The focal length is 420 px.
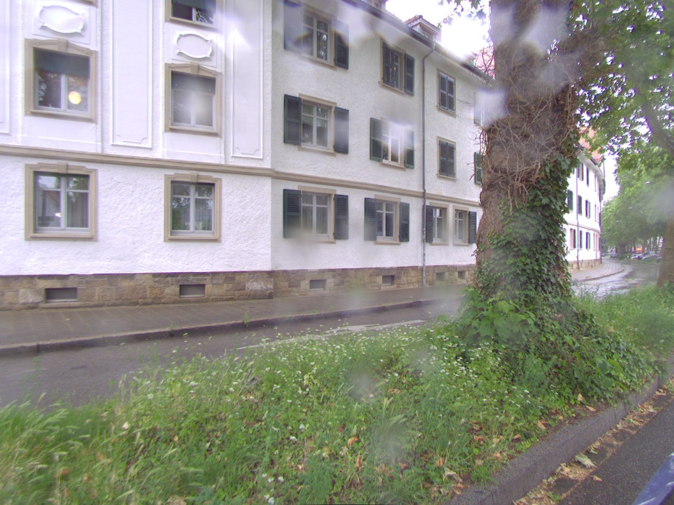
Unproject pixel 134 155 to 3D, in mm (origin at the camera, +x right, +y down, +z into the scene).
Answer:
(-5439, -2520, 11366)

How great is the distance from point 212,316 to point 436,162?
40.5 ft

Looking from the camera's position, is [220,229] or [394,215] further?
[394,215]

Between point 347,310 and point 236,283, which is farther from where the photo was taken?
point 236,283

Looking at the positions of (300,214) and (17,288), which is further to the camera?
(300,214)

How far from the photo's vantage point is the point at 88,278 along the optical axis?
1098cm

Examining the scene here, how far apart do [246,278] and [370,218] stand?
528 cm

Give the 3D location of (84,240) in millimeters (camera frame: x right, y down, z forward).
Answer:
(-6530, -287, 11033)

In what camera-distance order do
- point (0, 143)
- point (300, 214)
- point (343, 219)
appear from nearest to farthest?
1. point (0, 143)
2. point (300, 214)
3. point (343, 219)

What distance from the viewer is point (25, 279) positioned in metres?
10.5

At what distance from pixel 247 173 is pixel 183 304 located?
4.07 meters

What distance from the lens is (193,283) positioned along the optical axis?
12.0 meters

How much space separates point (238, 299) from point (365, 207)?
5739 millimetres

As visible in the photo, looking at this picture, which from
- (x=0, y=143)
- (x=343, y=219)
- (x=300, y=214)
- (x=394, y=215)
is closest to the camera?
(x=0, y=143)

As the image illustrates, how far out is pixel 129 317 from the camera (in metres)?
9.51

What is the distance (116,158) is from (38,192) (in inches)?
80.0

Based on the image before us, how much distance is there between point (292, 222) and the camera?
44.5 feet

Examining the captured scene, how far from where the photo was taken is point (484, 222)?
5009mm

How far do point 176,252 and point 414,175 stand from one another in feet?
32.3

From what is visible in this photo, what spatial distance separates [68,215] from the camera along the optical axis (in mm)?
11378

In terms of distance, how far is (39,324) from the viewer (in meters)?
8.61

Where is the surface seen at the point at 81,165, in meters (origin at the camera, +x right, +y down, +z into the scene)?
(-6.57, -2.18, 10.97)

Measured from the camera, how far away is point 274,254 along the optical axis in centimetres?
1329
